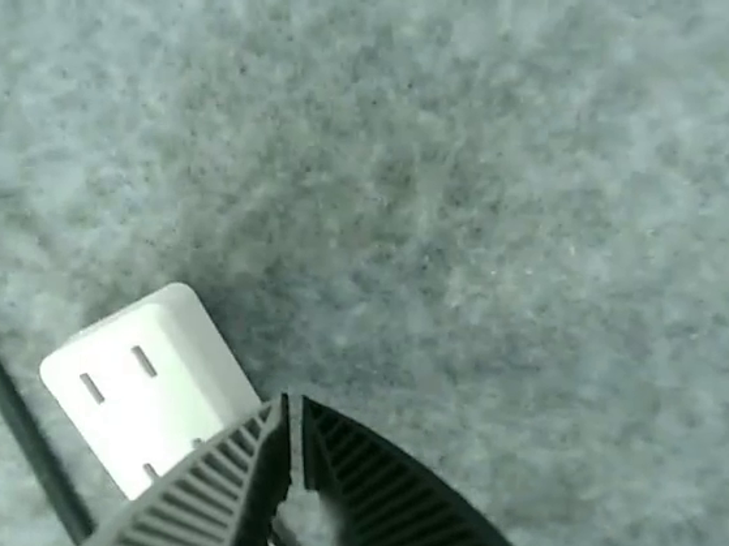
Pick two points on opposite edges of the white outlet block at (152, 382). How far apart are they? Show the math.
Physical size ≈ 3.4 cm
Edge pixels: (81, 433), (220, 334)
Apparent size = √((220 - 81)² + (433 - 334)²) = 171 px
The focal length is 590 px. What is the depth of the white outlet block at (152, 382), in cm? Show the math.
Distance from the camera = focal length × physical size / apparent size = 590 × 3.4 / 171 = 11.7 cm
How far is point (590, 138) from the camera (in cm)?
12.3
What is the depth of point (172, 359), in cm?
11.5
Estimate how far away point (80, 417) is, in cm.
12.0
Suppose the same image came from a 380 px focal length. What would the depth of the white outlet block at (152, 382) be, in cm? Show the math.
Distance from the camera = focal length × physical size / apparent size = 380 × 3.4 / 171 = 7.6 cm
